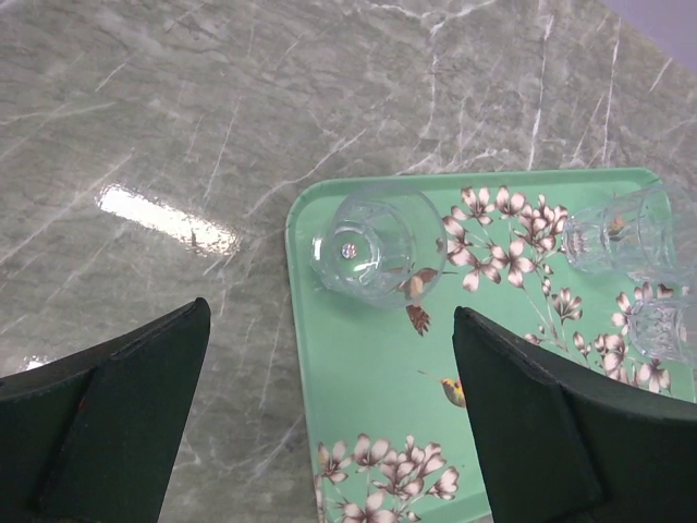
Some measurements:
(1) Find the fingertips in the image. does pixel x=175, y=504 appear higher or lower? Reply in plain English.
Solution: In the image, pixel x=175, y=504 appears lower than the fingertips.
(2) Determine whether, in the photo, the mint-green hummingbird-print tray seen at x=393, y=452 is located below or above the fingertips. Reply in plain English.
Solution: The mint-green hummingbird-print tray seen at x=393, y=452 appears below the fingertips in the photo.
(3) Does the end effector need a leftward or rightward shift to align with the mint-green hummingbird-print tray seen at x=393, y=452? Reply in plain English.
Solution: For the mint-green hummingbird-print tray, it's right.
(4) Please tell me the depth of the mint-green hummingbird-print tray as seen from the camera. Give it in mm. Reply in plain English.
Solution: I'd say 367 millimeters.
